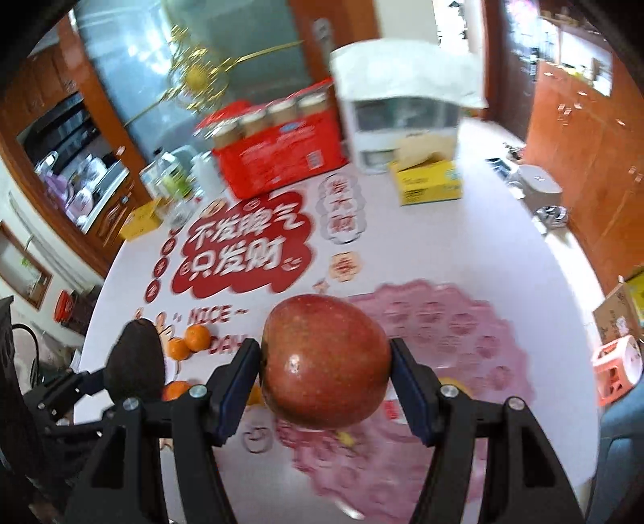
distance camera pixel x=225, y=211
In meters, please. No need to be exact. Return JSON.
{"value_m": 0.56}
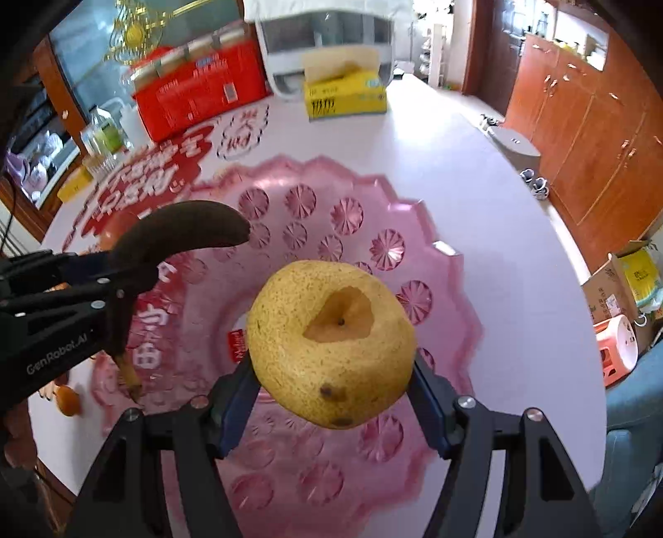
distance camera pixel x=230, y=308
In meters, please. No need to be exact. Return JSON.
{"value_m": 0.21}
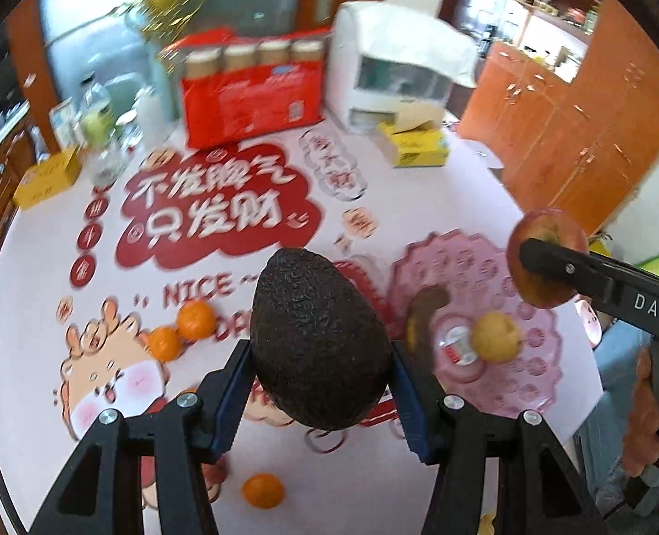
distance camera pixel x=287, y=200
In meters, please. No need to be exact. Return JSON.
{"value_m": 0.43}
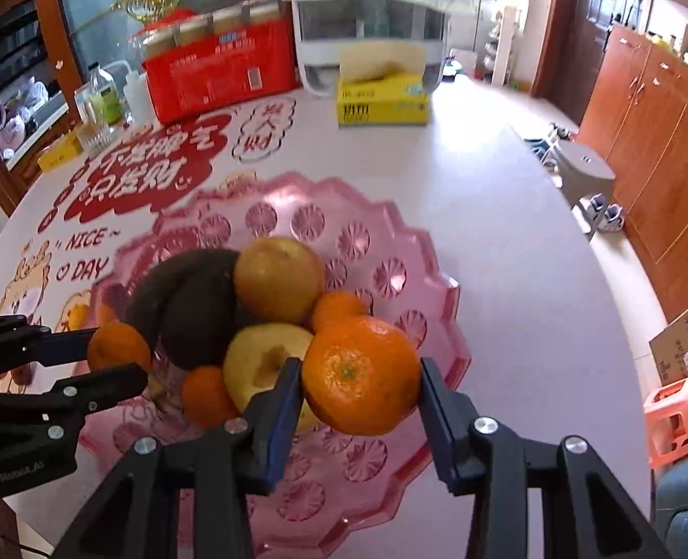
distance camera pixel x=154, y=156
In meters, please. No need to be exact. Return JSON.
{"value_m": 0.44}
